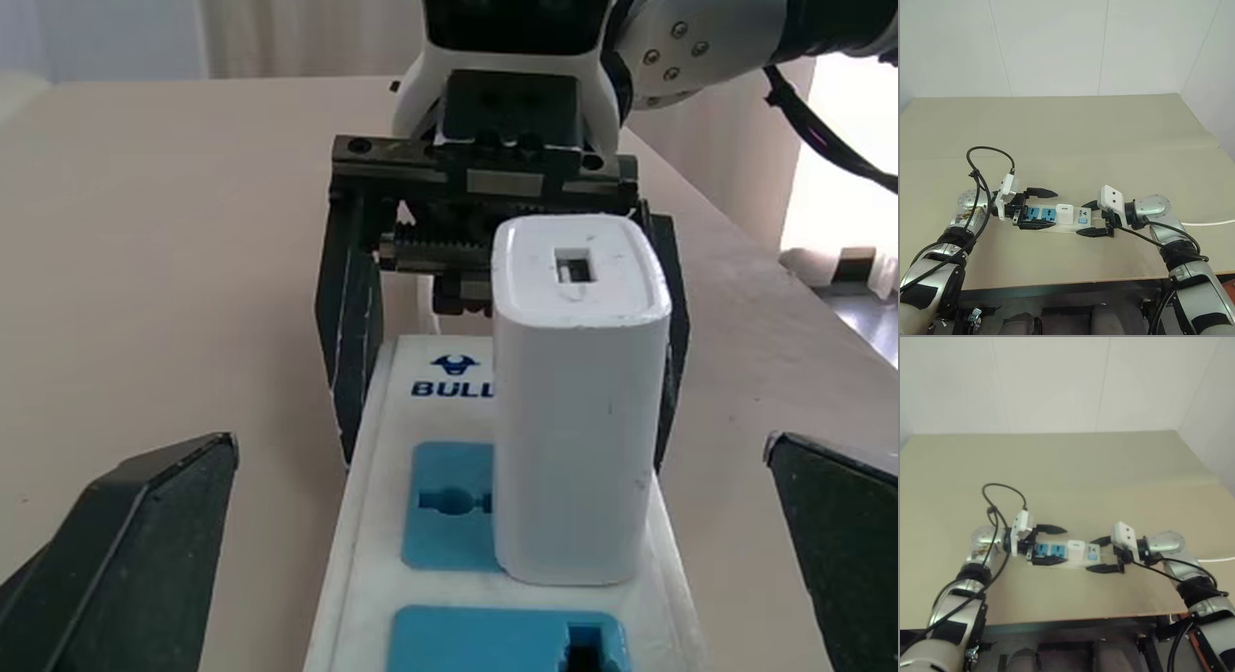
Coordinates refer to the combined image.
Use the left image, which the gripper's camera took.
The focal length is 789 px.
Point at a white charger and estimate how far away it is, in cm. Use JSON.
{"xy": [580, 402], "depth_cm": 11.2}
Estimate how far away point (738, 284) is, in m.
0.308
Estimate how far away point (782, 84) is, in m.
0.320
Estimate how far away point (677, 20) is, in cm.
25.8
